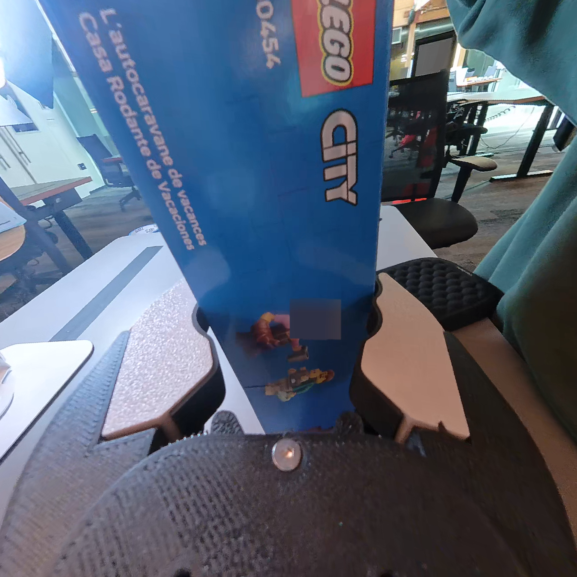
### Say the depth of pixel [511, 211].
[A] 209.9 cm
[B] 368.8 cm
[A] 209.9 cm

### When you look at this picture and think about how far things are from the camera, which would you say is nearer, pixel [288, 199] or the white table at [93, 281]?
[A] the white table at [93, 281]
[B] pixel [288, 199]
[B] pixel [288, 199]

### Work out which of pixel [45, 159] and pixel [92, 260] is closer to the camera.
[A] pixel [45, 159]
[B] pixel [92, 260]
[B] pixel [92, 260]

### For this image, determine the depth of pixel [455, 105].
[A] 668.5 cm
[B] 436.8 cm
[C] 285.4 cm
[C] 285.4 cm

